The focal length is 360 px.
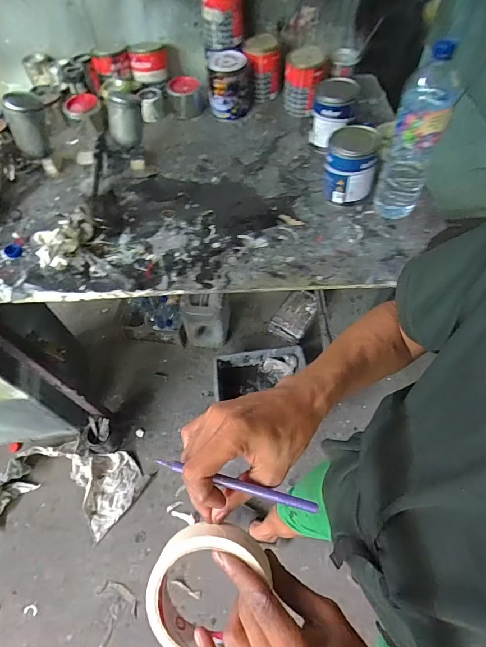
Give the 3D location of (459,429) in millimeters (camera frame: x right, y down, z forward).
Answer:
(166, 81, 272)

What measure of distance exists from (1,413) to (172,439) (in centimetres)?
62.8

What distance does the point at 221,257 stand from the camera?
757 mm

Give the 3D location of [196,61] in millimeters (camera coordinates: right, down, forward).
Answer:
(-137, -765, 1039)

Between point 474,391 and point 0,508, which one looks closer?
point 474,391

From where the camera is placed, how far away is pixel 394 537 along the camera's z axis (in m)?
0.389

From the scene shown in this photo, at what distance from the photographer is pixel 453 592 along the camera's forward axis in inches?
11.27

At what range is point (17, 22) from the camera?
1027 mm

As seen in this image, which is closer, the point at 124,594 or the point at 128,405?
the point at 124,594

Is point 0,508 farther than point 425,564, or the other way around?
point 0,508

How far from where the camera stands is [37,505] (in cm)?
137.3

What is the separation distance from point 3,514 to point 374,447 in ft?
4.907

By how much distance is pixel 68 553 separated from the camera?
1.283 m

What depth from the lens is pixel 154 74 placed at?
104.6 centimetres

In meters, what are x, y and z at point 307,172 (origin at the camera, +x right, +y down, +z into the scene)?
(0.162, -0.381, 0.900)

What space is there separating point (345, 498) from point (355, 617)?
0.941 meters

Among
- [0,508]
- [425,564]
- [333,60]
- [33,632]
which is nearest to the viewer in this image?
[425,564]

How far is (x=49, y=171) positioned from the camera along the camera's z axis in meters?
0.927

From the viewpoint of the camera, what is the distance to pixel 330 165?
0.755 metres

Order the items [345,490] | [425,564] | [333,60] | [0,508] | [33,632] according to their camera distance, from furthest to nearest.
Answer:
[0,508], [33,632], [333,60], [345,490], [425,564]

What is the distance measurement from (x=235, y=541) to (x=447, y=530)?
0.573 ft

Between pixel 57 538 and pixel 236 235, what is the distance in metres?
1.287

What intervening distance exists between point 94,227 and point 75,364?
3.236ft
